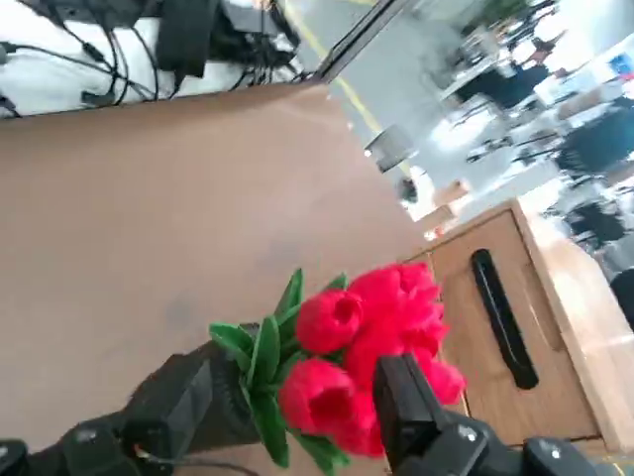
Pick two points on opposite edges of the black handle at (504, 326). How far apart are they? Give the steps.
Real size: about 20.1 cm
Edges: (476, 252), (528, 389)
Size in pixels = sqrt((528 - 476)^2 + (389 - 252)^2) = 147 px
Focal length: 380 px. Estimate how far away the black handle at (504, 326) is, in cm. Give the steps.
Depth = focal length * real size / size in pixels = 380 * 20.1 / 147 = 52.0 cm
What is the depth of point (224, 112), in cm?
71.9
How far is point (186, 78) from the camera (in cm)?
70.2
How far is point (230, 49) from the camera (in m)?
0.783
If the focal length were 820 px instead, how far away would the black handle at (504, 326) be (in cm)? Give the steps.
Depth = focal length * real size / size in pixels = 820 * 20.1 / 147 = 112.1 cm
